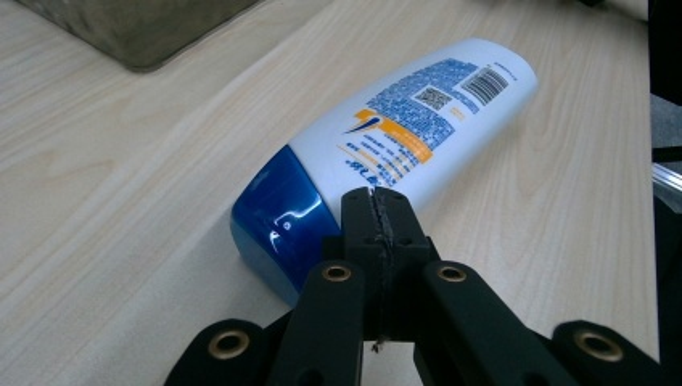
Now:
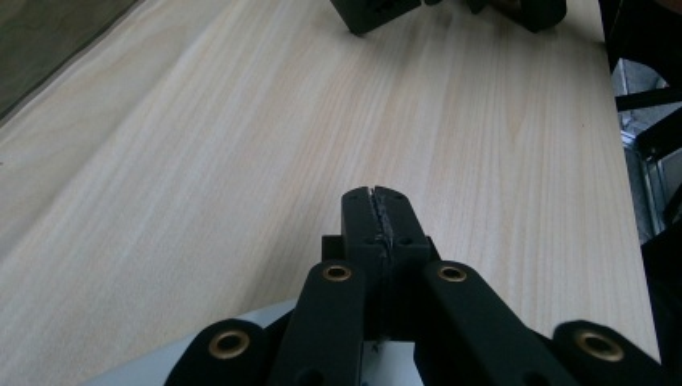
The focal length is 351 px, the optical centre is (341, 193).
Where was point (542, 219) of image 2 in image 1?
[579, 93]
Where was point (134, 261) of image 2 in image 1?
[345, 51]
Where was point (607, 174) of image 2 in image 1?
[632, 85]
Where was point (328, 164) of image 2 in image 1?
[444, 39]
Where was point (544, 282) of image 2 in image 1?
[575, 119]
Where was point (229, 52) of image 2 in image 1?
out of view
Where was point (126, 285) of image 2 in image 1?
[342, 59]
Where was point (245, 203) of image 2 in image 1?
[399, 44]
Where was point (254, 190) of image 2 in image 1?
[403, 40]
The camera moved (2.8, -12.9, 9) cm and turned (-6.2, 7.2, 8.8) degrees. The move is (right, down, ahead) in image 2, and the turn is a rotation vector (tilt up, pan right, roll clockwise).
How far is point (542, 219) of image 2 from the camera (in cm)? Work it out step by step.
Same point in image 1: (579, 93)
Lens distortion: small
Without the rotation = (579, 93) rotated by (6.2, -7.2, -8.8) degrees = (508, 28)
Shift in y = 28 - 219 = -191 px
Pixels from centre = 28 - 193 = -165 px
Depth = (focal length * move down - pixels from centre * move ahead) / shift = (351 * (-12.9) - (-165) * 9) / (-191) = (-4527.9 - (-1485)) / (-191) = -3042.9 / (-191) = 15.9 cm
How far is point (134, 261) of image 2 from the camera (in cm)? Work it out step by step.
Same point in image 1: (345, 51)
Lens distortion: small
Without the rotation = (345, 51) rotated by (6.2, -7.2, -8.8) degrees = (274, 8)
Shift in y = 8 - 261 = -253 px
Pixels from centre = 8 - 193 = -185 px
Depth = (focal length * move down - pixels from centre * move ahead) / shift = (351 * (-12.9) - (-185) * 9) / (-253) = (-4527.9 - (-1665)) / (-253) = -2862.9 / (-253) = 11.3 cm
